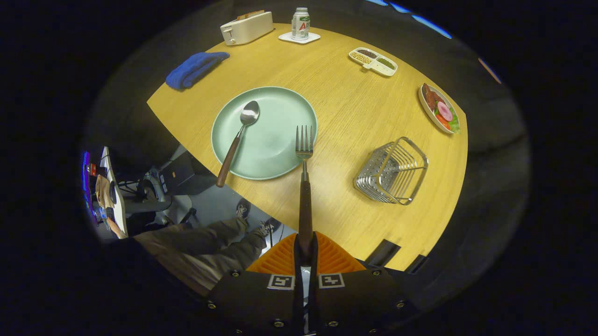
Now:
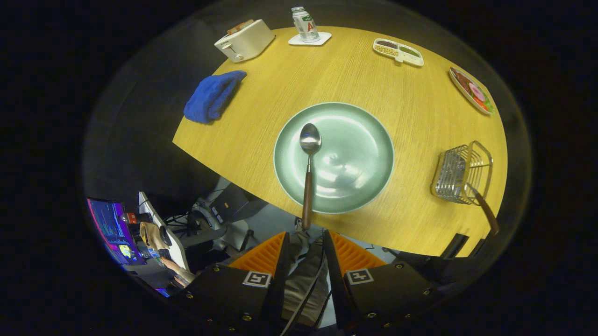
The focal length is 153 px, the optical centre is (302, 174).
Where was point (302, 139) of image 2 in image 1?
[243, 111]
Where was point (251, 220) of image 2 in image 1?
[195, 198]
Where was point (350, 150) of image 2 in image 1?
[281, 129]
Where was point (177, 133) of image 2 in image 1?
[153, 95]
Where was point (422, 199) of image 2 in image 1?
[342, 190]
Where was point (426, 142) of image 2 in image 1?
[358, 136]
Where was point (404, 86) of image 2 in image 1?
[359, 88]
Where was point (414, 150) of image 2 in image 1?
[342, 140]
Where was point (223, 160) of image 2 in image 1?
[178, 123]
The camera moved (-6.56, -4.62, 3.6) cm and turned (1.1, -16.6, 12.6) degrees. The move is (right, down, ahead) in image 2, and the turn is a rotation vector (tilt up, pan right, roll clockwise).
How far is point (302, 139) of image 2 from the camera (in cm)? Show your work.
Same point in image 1: (243, 111)
Lens distortion: too large to triangulate
Depth ≈ 27.0 cm
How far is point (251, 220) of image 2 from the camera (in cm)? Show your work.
Same point in image 1: (195, 198)
Lens distortion: too large to triangulate
Depth ≈ 123.4 cm
